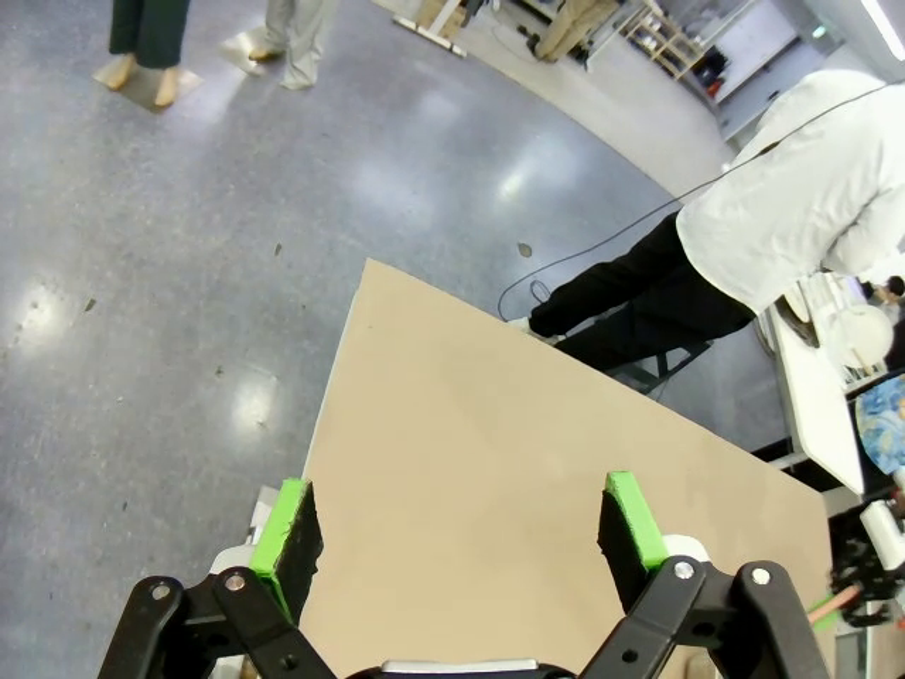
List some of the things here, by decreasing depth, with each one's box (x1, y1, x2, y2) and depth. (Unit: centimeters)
- black stool: [612, 341, 713, 395], 213.9 cm
- black cable: [529, 280, 550, 303], 205.8 cm
- mannequin leg: [249, 0, 296, 61], 180.2 cm
- mannequin leg: [281, 0, 339, 89], 157.4 cm
- blue patterned cloth: [856, 375, 905, 474], 142.9 cm
- mannequin leg: [105, 0, 143, 91], 138.5 cm
- white table: [765, 307, 864, 495], 123.4 cm
- mannequin leg: [136, 0, 189, 106], 122.3 cm

